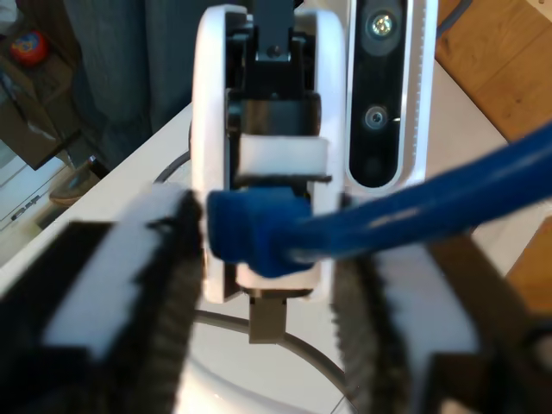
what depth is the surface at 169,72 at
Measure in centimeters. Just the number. 137.1
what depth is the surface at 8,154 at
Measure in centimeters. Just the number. 319.7
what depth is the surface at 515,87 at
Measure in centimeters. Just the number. 176.9
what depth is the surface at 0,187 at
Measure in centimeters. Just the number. 313.5
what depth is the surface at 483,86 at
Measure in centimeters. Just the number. 185.4
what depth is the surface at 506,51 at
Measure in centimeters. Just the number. 169.8
